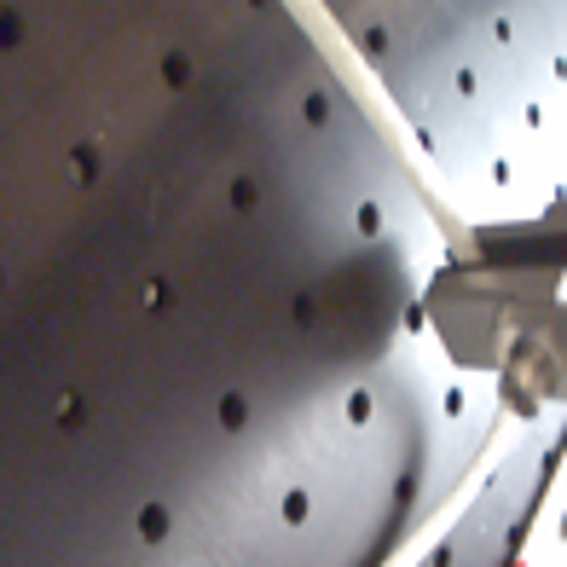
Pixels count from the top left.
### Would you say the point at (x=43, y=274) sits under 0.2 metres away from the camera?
yes

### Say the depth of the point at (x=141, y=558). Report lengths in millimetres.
approximately 119 millimetres

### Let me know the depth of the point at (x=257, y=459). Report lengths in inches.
approximately 5.3 inches

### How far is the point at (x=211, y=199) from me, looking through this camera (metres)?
approximately 0.127 metres

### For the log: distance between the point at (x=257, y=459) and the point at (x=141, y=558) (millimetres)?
approximately 31 millimetres

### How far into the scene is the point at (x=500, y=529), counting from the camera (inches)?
approximately 7.2 inches

